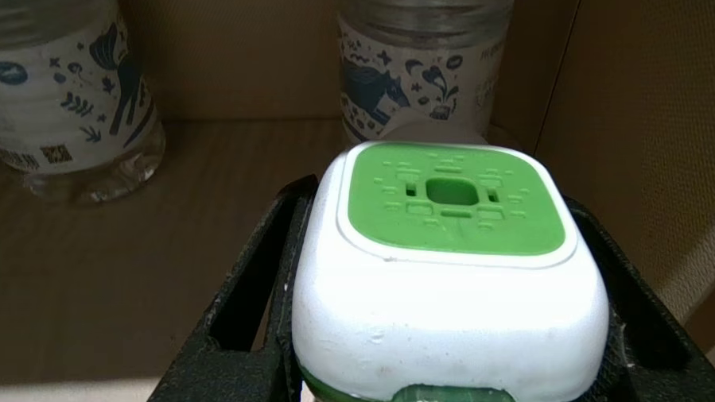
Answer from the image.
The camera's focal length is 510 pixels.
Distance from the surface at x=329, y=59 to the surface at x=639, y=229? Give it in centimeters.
16.0 centimeters
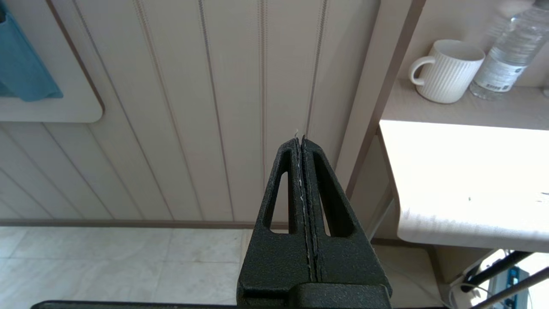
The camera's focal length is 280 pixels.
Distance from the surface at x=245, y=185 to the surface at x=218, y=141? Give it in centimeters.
22.7 centimeters
